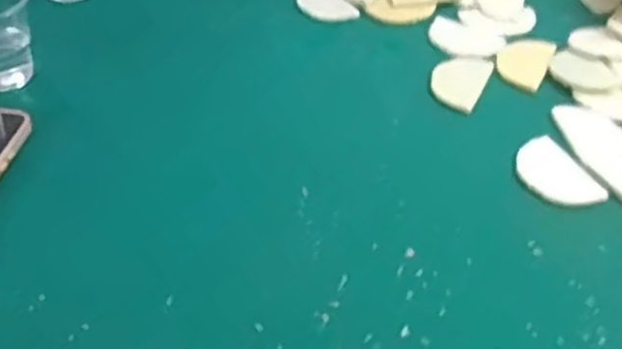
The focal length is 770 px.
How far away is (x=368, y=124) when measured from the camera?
59.8cm

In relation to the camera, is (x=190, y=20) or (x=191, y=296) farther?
(x=190, y=20)

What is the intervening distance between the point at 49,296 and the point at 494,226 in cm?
28.8

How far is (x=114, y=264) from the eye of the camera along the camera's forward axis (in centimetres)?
49.5

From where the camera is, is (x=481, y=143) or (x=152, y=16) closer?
(x=481, y=143)

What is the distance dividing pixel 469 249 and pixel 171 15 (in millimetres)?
388

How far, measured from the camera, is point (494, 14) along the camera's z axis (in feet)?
2.313

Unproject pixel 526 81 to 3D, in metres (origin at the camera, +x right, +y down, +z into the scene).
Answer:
(0.176, -0.076, 0.632)

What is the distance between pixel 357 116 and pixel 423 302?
0.187 meters

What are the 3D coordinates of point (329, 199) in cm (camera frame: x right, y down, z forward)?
(1.3, 1.7, 53.8)

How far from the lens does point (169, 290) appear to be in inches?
18.79

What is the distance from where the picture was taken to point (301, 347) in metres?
0.443

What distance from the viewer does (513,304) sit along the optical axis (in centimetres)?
46.9

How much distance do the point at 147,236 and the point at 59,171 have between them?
10.4cm

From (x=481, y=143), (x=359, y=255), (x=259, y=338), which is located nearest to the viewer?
(x=259, y=338)

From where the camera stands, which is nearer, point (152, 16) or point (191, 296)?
point (191, 296)

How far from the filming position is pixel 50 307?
0.462m

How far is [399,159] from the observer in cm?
56.7

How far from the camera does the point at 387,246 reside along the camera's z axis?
50.2 cm

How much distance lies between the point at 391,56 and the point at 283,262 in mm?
244

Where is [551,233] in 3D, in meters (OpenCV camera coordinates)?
(0.158, 0.039, 0.509)

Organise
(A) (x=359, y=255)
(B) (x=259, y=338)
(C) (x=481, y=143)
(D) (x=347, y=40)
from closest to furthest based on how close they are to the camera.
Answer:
(B) (x=259, y=338) < (A) (x=359, y=255) < (C) (x=481, y=143) < (D) (x=347, y=40)

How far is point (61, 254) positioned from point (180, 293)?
8.6cm
